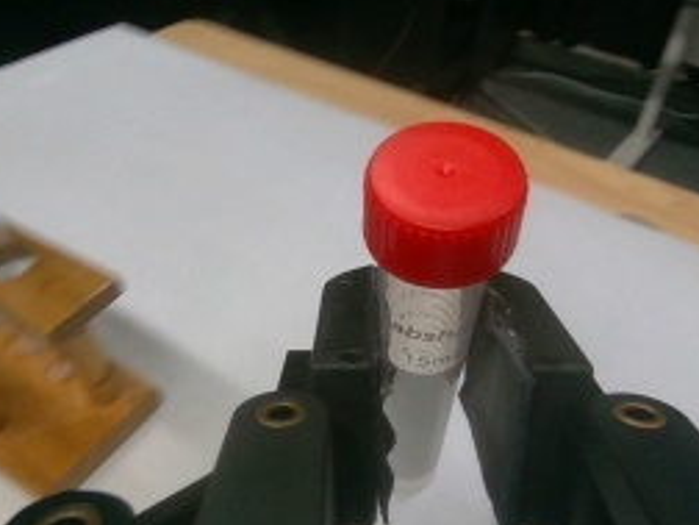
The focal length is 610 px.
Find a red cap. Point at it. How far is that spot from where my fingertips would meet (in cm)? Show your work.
Where the fingertips would meet: at (413, 323), depth ≈ 11.2 cm
Red cap: at (445, 170), depth ≈ 6.8 cm
Ahead = object depth - fingertip depth = 6.8 - 11.2 = -4.4 cm
Right of the fingertips ≈ 0.0 cm
Down from the fingertips ≈ -2.0 cm
Straight-line distance = √(ahead² + right² + down²) = √((-4.4)² + 0.0² + (-2.0)²) = 4.8 cm
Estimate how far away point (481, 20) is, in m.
1.63
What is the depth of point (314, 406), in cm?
6.9
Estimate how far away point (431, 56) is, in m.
1.59
